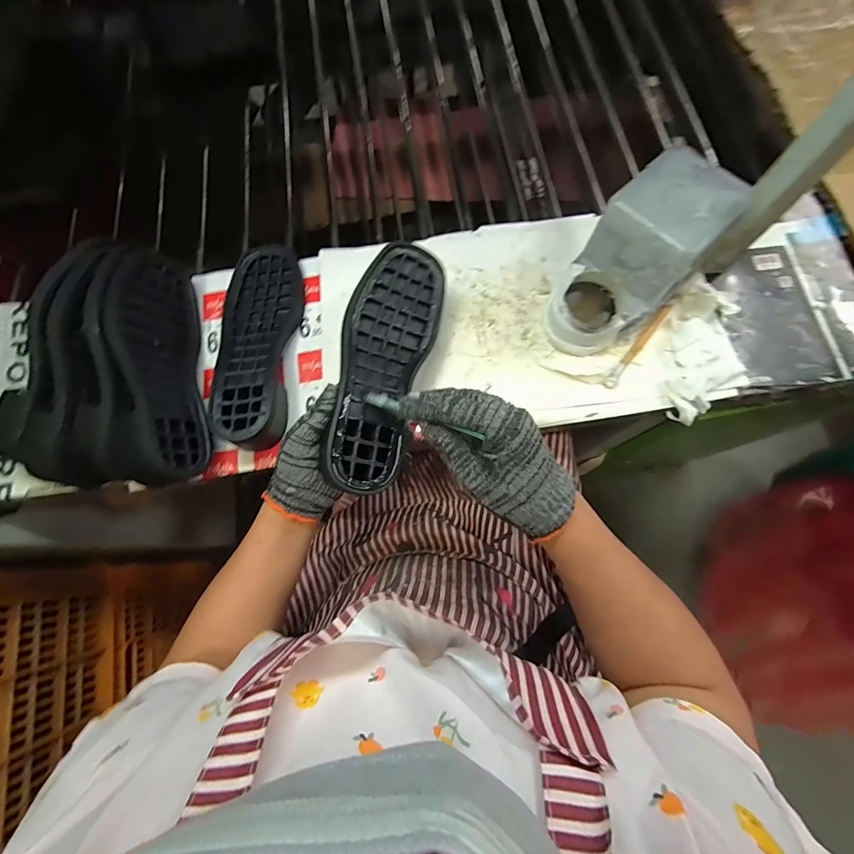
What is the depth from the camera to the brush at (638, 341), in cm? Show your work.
Edges: (669, 303), (606, 386)
Real size across the line of sight ~ 11.9 cm
Size in pixels = sqrt((669 - 606)**2 + (386 - 303)**2) = 104 px
Focal length ~ 400 px
Distance = focal length * real size / size in pixels = 400 * 11.9 / 104 = 45.8 cm
